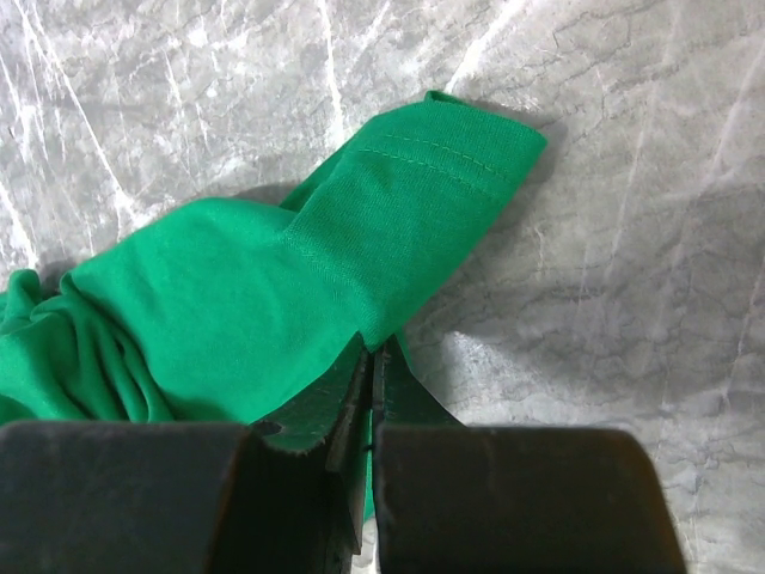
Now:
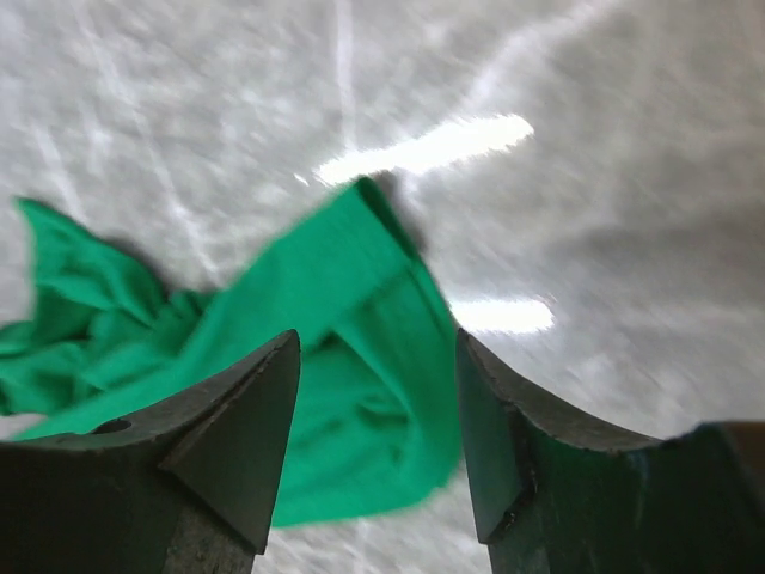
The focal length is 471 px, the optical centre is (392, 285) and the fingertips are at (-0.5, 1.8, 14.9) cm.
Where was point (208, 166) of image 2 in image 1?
[156, 141]
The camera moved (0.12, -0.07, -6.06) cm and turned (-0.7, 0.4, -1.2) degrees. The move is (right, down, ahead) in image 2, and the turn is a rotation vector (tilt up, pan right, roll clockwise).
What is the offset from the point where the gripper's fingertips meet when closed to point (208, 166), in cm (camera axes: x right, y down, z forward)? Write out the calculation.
Match in image 1: (156, 141)
Lens distortion: small
Corrected for the turn = (156, 141) rotated by (0.7, -0.4, 1.2) degrees = (154, 129)
Shift in x = 154 - 208 = -54 px
Pixels from centre = 154 - 392 = -238 px
Depth = (focal length * move right - pixels from centre * move ahead) / shift = (471 * 0.12 - (-238) * (-6.06)) / (-54) = (56.52 - 1442.28) / (-54) = -1385.76 / (-54) = 25.7 cm
Right of the camera = (x - centre x) * depth / focal length = (208 - 392) * 25.7 / 471 = -10.0 cm
Down from the camera = (y - centre y) * depth / focal length = (166 - 285) * 25.7 / 471 = -6.5 cm
From the fingertips = (right, down, depth) - fingertips = (-10.0, -6.5, 25.7) - (-0.5, 1.8, 14.9) = (-9.5, -8.3, 10.8) cm
Between the fingers? no
